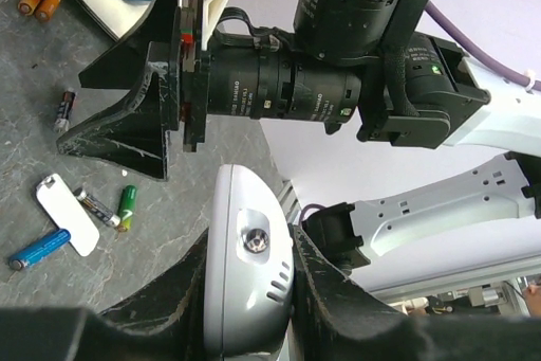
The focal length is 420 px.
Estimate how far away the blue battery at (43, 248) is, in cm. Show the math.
Actual span ≈ 4.2 cm
Opposite edges: (11, 267), (69, 233)
Apparent span = sqrt((69 - 11)^2 + (267 - 233)^2) = 67 px
Distance = focal length * actual span / apparent span = 420 * 4.2 / 67 = 26.3 cm
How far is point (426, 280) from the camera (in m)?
0.860
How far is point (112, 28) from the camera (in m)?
0.392
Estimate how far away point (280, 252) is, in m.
0.088
